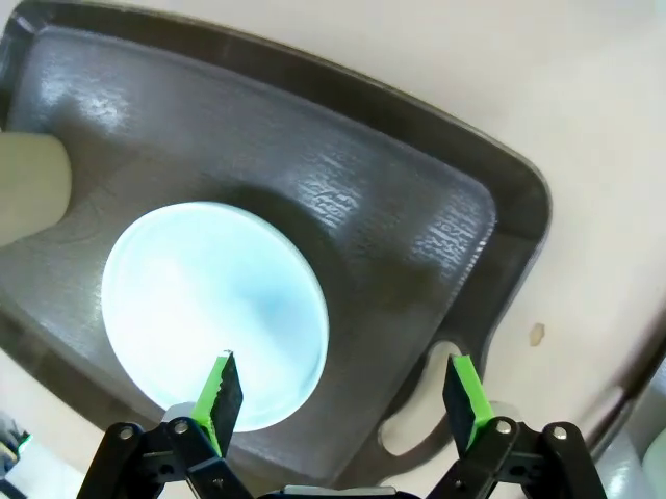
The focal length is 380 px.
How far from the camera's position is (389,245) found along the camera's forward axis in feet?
0.646

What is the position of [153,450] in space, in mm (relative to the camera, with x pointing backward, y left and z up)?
(-90, 51, -55)

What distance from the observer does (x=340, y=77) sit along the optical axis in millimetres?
157

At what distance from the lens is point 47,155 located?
0.601 feet

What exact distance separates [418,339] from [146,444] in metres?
0.157

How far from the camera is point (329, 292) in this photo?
0.207m

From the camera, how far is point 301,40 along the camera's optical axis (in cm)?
17.4

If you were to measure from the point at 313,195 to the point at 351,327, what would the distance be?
0.076 metres

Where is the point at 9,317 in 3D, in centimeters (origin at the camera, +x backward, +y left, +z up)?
(-25.2, 29.7, -5.6)

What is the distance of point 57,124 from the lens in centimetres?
19.9

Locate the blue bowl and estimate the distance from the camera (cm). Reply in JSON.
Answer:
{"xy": [215, 313], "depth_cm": 16.2}

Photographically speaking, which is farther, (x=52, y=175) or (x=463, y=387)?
(x=52, y=175)

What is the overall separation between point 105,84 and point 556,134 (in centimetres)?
26.2

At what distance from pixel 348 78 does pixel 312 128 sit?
0.037 m

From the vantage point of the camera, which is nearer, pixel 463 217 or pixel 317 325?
pixel 317 325

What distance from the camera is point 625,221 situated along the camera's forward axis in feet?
0.583

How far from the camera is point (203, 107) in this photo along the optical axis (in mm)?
188
